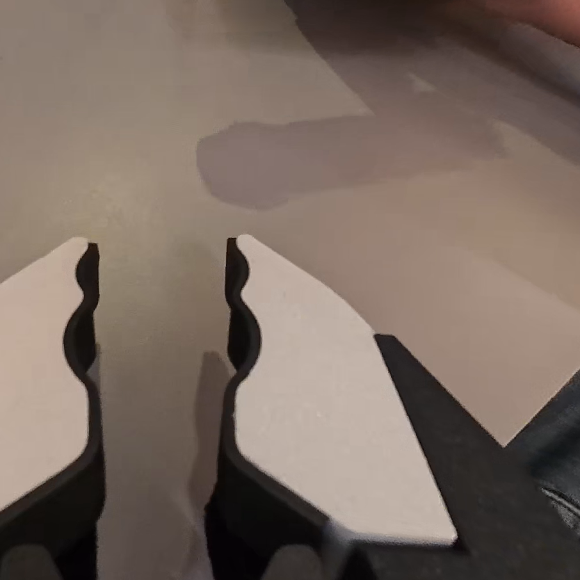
Estimate the camera's range to point 261,480.
A) 2.7 inches
B) 4.8 inches
Answer: A
Can you tell how far point 153,349 is from the camera?
A) 6.7 inches
B) 17.2 inches
C) 10.8 inches
Answer: A
What depth would a depth sensor at the camera report for point 47,112?
A) 7.3 inches
B) 5.0 inches
Answer: A
Which of point 437,454 or point 171,449 is the shorter distance from the camera?
A) point 171,449
B) point 437,454
Answer: B
Report the depth value at point 105,15.
A) 5.5 inches
B) 8.2 inches
Answer: B
How far are point 153,349 and point 171,449 from each other?
A) 0.7 inches
B) 0.4 inches
C) 2.4 inches
D) 1.3 inches
Answer: D
Work out how far point 334,332 is from the camera's viewpoint.
A) 5.7 inches
B) 3.9 inches
Answer: B
If you measured straight from point 334,332 to point 437,454 with a ruler, what would you get?
A) 2.3 inches
B) 1.1 inches
Answer: B
